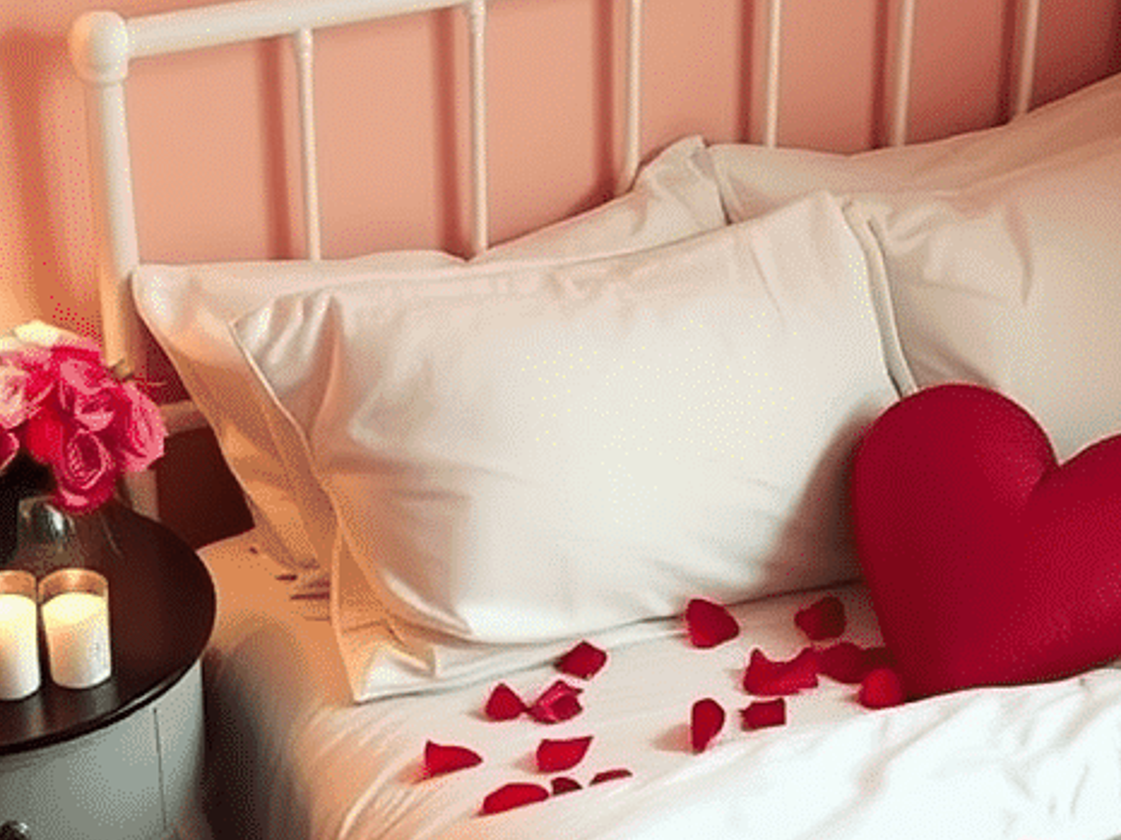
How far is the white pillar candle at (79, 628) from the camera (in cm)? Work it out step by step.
Edges: (71, 568), (78, 690)
True span ≈ 10.3 cm
Apparent span = √((78 − 71)² + (690 − 568)²) = 122 px
Focal length ≈ 2840 px
Distance from the camera = focal length × true span ÷ apparent span = 2840 × 10.3 ÷ 122 = 239.8 cm
